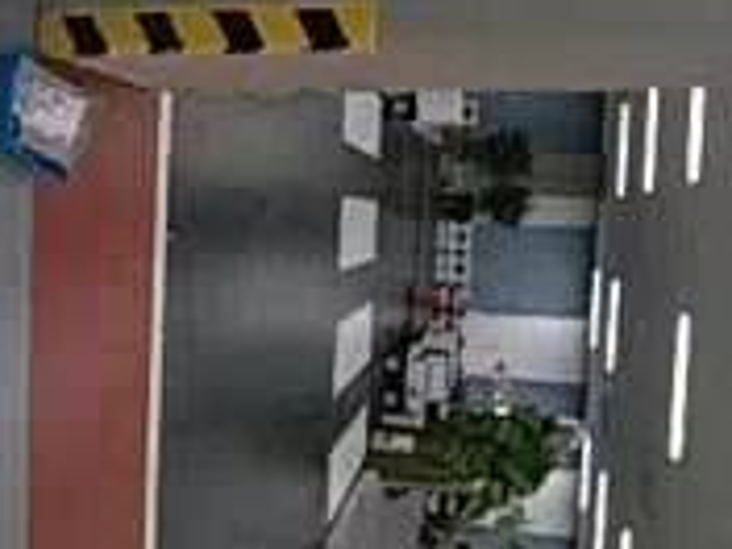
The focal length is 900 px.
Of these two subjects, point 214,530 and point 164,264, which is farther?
point 214,530

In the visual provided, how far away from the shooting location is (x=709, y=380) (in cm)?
766.2

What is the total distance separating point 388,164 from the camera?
9236mm

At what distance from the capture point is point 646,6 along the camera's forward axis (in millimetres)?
1865

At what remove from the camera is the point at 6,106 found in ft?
6.032

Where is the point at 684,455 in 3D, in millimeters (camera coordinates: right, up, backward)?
(2618, -1527, -8328)

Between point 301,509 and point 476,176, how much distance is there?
8476mm

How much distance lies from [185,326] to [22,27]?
1.659m

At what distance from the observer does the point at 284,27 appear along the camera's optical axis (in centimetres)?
197.5

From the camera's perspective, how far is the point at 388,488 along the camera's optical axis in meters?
9.185

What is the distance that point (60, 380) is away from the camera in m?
2.441

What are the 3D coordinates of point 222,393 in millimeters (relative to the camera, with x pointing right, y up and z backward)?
(-645, -529, -3993)

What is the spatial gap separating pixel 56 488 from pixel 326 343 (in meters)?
4.065

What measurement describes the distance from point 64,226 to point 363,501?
5933mm

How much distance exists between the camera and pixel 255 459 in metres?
4.610

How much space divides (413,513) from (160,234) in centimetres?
728.4

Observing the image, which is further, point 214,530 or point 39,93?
point 214,530

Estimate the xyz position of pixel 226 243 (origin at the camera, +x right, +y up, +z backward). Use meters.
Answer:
(-0.615, 0.136, -3.916)

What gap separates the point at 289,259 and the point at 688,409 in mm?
4505

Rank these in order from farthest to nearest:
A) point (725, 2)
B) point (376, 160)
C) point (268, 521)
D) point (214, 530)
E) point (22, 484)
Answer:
point (376, 160) → point (268, 521) → point (214, 530) → point (22, 484) → point (725, 2)

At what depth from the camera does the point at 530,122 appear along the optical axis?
527.58 inches

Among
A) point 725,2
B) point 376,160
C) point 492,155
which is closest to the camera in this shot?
point 725,2
